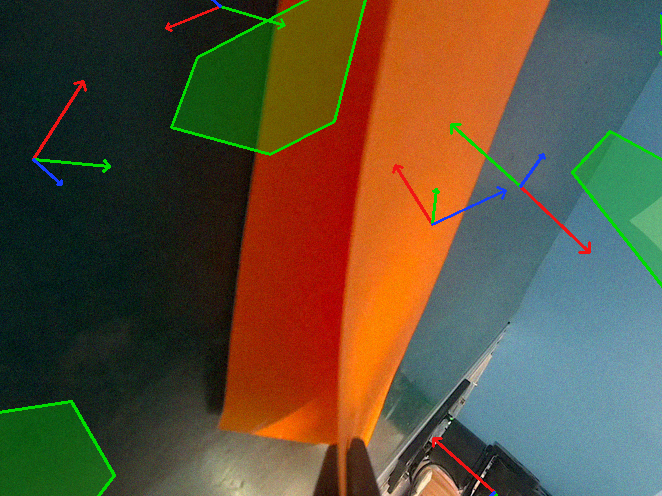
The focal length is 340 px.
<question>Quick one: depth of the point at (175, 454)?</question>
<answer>approximately 7.7 cm</answer>
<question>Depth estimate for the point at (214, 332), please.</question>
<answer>approximately 6.8 cm</answer>
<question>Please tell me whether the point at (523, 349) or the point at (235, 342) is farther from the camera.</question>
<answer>the point at (523, 349)</answer>
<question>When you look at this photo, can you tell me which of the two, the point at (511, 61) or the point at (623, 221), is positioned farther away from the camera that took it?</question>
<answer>the point at (623, 221)</answer>
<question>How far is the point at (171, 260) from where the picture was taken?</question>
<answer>approximately 5.4 cm</answer>
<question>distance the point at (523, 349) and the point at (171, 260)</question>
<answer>approximately 70.9 cm</answer>
